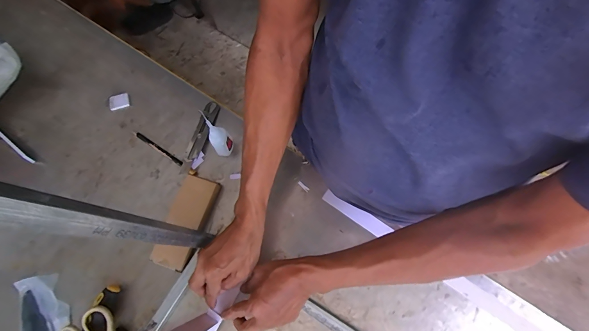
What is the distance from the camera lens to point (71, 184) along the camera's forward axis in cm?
57.7

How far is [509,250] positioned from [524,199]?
5.0cm

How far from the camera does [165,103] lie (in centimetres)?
60.6

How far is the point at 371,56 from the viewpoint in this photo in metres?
0.26

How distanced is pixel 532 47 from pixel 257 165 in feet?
1.00

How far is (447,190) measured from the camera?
1.005ft

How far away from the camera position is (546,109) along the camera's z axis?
19.4 cm

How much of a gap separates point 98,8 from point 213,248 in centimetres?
145.9

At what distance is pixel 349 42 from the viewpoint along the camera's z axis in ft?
0.84

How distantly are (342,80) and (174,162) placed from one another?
1.259 ft

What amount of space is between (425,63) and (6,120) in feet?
2.49

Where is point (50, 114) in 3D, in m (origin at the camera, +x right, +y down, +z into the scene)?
(-0.492, -0.102, 0.604)

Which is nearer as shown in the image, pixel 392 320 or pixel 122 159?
pixel 392 320

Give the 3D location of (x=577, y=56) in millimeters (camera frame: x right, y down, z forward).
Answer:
(152, -59, 161)

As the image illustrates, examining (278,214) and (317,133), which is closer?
(317,133)

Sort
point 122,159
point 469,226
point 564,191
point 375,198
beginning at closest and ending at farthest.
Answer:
1. point 564,191
2. point 469,226
3. point 375,198
4. point 122,159

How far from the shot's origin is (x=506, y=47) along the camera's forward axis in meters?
0.18

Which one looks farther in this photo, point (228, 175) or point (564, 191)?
point (228, 175)

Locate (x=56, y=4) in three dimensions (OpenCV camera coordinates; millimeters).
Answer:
(-528, -358, 664)

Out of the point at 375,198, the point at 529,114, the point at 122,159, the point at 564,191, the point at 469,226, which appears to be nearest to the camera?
the point at 529,114

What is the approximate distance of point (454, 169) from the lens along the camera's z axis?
29.2 cm

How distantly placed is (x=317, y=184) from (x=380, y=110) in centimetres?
28.5

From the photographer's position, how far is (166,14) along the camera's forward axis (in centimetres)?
165.7
